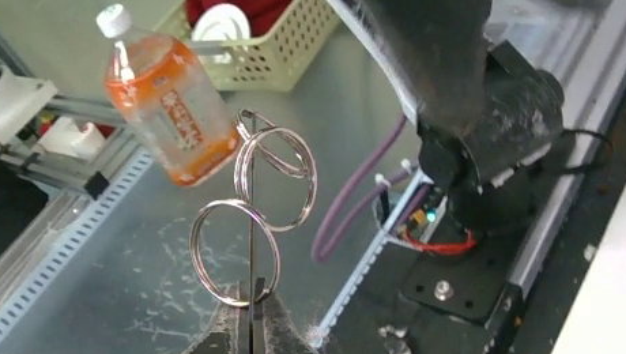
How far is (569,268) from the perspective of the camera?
455mm

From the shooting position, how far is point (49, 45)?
1823 millimetres

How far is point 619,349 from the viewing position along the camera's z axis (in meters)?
0.394

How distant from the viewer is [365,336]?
45.4 cm

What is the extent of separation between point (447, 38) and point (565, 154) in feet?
1.248

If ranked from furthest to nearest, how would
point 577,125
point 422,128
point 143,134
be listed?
point 143,134 → point 577,125 → point 422,128

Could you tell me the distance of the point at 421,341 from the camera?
17.26 inches

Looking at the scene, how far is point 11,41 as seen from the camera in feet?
6.182

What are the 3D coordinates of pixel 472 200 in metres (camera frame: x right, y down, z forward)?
(0.116, 0.018, 0.444)

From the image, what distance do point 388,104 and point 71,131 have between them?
50.1cm

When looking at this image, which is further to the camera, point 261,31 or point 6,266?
point 261,31

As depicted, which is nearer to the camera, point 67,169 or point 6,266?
point 6,266

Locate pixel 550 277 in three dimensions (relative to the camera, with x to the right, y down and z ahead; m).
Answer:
(0.178, 0.076, 0.456)

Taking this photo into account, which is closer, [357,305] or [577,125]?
[357,305]

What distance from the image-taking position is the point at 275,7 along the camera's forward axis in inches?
31.37

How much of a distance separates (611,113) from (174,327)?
0.433m

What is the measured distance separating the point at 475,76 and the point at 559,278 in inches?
13.12

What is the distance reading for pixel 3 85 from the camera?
887mm

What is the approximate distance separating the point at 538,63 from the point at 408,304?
29.3 cm

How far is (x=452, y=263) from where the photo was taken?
0.469 metres

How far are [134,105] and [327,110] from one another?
0.702ft

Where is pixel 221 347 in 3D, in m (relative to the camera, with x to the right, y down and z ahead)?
(-0.016, 0.029, 0.096)

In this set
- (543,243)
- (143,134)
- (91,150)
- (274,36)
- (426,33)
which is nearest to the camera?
(426,33)
